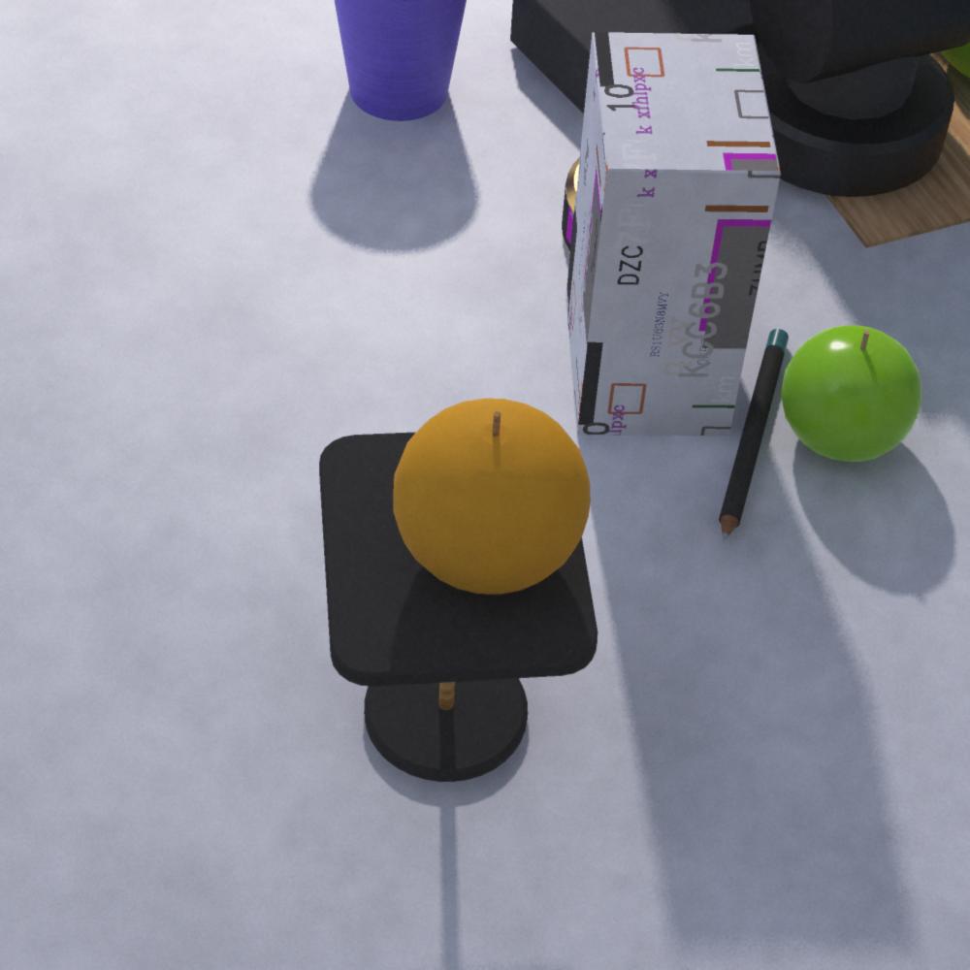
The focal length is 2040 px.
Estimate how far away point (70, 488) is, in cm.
90.9
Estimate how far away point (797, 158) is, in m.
1.044
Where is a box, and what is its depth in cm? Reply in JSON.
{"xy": [667, 231], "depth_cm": 84.9}
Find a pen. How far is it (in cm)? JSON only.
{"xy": [753, 432], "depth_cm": 93.6}
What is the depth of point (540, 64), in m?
1.112
